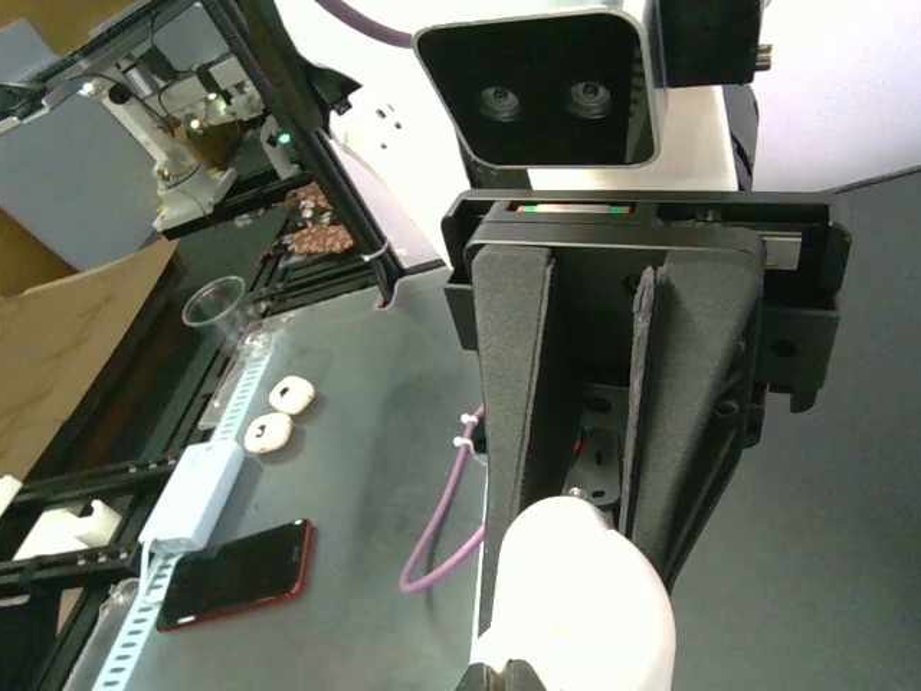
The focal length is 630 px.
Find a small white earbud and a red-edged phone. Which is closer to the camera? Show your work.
Small white earbud: at (268, 432), depth ≈ 69.7 cm
Red-edged phone: at (233, 576), depth ≈ 57.9 cm
Depths: 57.9 < 69.7
Closer: red-edged phone
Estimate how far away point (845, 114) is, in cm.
66.3
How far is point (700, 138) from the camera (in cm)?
14.5
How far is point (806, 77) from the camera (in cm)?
64.1
